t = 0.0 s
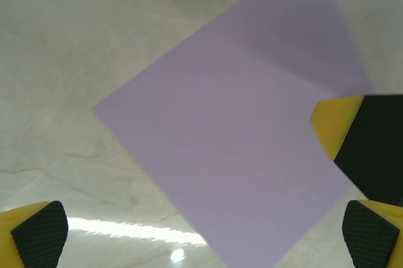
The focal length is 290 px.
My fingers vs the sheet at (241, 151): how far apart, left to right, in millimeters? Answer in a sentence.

The left-right offset of the sheet at (241, 151) with respect to the end effector is 30 millimeters right.

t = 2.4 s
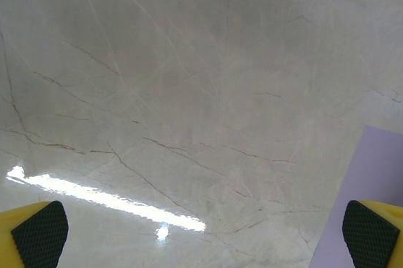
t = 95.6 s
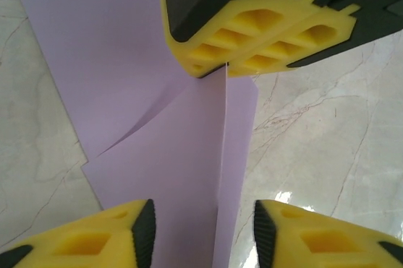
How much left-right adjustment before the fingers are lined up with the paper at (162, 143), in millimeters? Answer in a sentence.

The horizontal offset in the image from the tool tip to the paper at (162, 143) is 19 millimeters left.

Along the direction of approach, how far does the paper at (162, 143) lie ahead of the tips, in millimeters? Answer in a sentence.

The paper at (162, 143) lies ahead of the gripper tips, along the gripper axis, by 44 millimeters.

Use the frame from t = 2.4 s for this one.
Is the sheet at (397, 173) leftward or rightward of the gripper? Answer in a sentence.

To center on the sheet at (397, 173), the arm must translate right.

